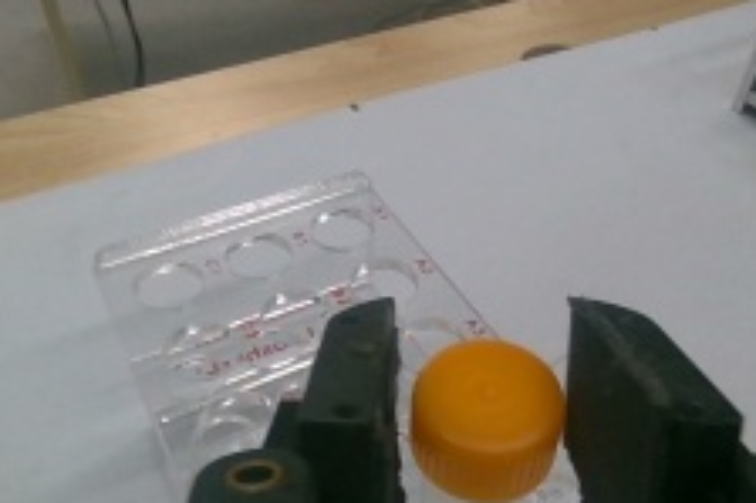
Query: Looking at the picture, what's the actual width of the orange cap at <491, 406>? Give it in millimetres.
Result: Something like 17 millimetres.
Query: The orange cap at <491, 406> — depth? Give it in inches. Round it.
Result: It's about 3 inches away.
